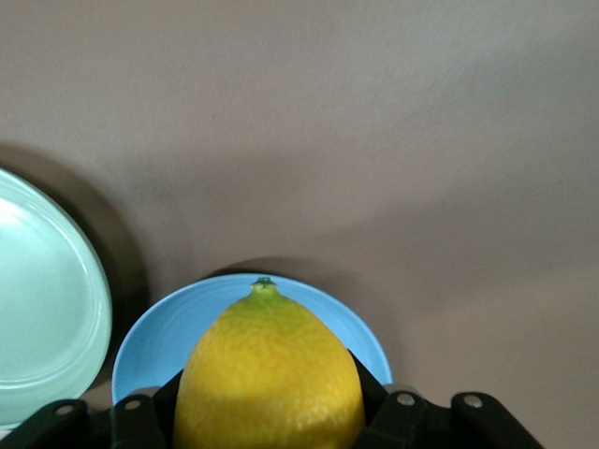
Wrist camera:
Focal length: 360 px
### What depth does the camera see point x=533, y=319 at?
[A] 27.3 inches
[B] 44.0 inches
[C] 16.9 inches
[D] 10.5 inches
[D]

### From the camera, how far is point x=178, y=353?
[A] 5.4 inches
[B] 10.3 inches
[B]

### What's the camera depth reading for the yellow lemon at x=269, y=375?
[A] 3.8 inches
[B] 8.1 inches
[A]

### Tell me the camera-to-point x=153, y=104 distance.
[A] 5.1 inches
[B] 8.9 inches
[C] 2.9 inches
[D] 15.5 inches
[B]

